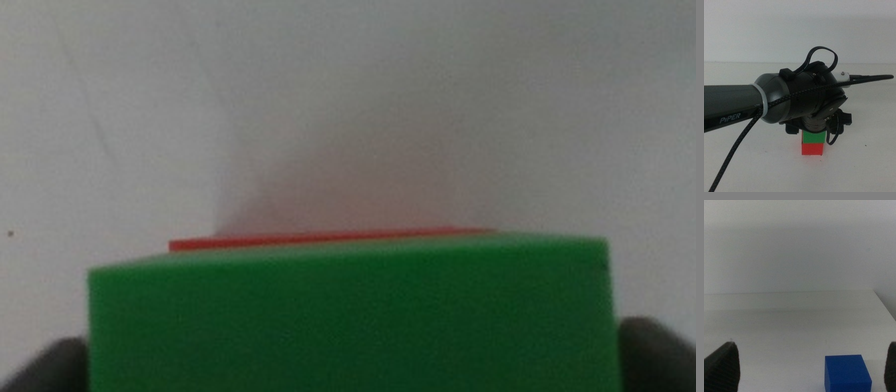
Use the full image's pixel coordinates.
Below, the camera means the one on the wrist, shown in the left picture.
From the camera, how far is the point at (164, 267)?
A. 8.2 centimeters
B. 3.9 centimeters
A
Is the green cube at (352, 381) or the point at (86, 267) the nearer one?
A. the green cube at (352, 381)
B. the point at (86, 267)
A
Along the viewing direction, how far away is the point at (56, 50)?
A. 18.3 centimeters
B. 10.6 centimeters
A
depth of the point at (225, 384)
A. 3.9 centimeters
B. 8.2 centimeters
B
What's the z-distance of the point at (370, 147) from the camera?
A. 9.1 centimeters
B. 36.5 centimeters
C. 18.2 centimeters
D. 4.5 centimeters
C
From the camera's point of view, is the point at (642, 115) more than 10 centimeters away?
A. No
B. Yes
B
